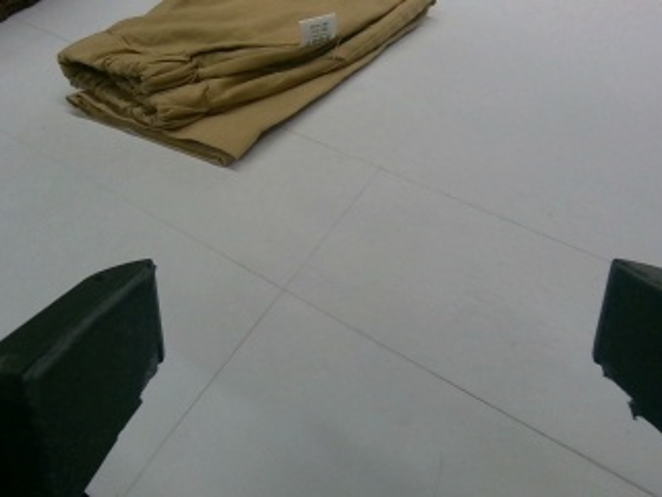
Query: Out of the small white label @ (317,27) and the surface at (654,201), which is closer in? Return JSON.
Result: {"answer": "surface at (654,201)"}
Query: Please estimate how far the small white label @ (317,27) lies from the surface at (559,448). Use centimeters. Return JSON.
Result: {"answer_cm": 25.7}
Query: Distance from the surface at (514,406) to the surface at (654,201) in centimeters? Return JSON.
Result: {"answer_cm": 14.7}
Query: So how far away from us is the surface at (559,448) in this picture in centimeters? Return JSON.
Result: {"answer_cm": 17.0}
